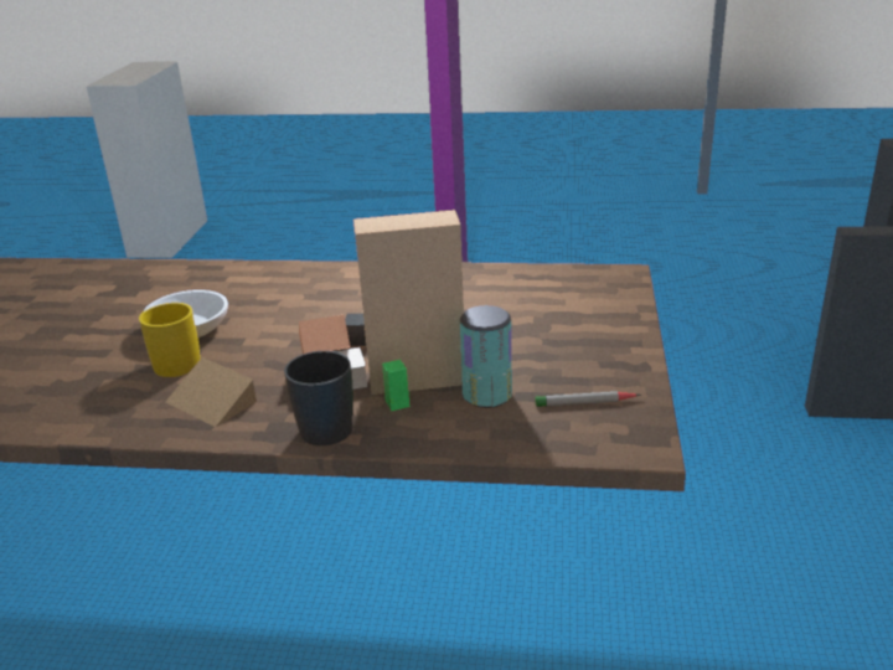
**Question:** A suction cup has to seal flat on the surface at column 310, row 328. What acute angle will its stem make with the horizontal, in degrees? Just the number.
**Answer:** 39

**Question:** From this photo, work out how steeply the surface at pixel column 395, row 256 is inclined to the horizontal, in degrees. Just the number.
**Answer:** 90

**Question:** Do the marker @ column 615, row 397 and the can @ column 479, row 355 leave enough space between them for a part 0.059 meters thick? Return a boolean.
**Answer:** False

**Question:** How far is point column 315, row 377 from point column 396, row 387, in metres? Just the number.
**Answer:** 0.105

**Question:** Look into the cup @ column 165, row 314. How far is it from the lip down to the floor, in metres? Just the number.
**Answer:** 0.082

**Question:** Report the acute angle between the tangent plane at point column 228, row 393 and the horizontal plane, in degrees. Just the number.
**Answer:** 26

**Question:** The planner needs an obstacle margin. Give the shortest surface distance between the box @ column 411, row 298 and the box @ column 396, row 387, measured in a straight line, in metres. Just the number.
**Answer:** 0.014

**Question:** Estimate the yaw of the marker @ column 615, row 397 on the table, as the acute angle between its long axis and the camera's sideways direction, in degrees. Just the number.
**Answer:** 3

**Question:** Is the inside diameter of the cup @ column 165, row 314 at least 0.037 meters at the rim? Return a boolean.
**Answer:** True

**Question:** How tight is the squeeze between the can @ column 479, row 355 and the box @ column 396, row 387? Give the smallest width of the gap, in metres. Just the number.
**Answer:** 0.073

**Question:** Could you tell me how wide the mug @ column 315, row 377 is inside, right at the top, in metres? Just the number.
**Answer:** 0.077

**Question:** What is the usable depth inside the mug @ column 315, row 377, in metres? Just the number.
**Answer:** 0.093

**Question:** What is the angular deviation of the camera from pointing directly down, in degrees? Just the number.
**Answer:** 61

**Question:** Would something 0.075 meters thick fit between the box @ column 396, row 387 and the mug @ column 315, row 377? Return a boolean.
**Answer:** False

